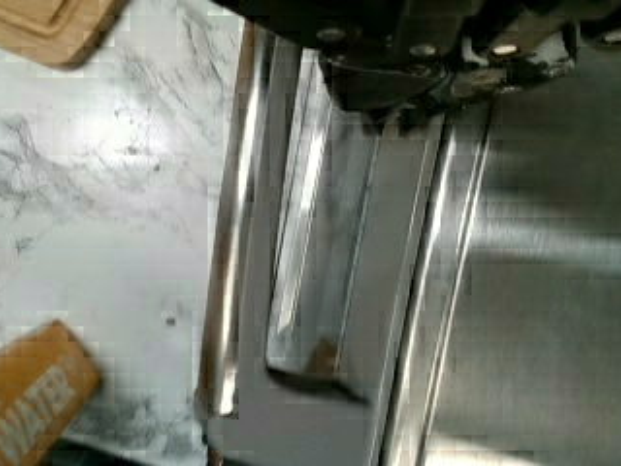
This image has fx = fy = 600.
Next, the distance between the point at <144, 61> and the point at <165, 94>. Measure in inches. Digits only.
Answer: 1.0
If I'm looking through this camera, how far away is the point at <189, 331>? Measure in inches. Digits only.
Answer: 15.7
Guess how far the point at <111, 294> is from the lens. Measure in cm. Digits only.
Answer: 39.1
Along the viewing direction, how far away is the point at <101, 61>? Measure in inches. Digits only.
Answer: 14.7
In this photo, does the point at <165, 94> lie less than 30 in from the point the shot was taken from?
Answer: yep
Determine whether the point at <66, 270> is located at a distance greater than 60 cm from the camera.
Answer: nope
